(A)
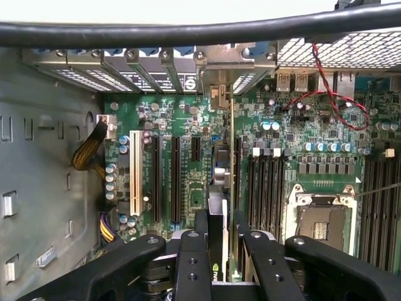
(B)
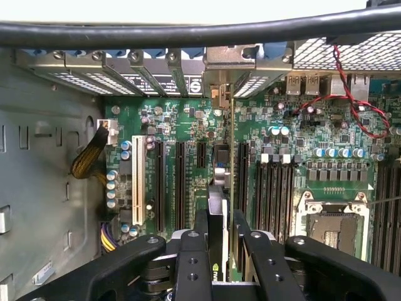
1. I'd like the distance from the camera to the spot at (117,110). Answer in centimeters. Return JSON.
{"result_cm": 24}
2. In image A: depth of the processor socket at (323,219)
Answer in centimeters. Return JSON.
{"result_cm": 26}
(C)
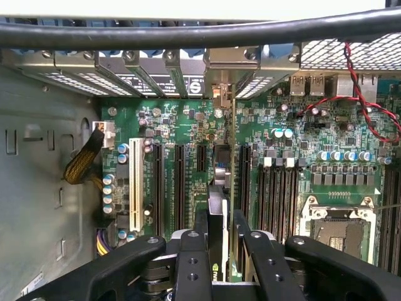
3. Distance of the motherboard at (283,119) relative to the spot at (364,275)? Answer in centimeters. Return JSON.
{"result_cm": 17}
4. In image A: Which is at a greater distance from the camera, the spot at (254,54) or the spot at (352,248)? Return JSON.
{"result": "spot at (352,248)"}
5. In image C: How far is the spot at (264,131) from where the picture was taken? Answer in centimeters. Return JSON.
{"result_cm": 24}
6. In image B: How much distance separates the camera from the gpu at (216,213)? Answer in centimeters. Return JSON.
{"result_cm": 14}
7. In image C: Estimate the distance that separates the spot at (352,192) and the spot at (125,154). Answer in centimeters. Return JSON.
{"result_cm": 22}
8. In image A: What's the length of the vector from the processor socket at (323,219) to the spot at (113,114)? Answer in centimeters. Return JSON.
{"result_cm": 25}
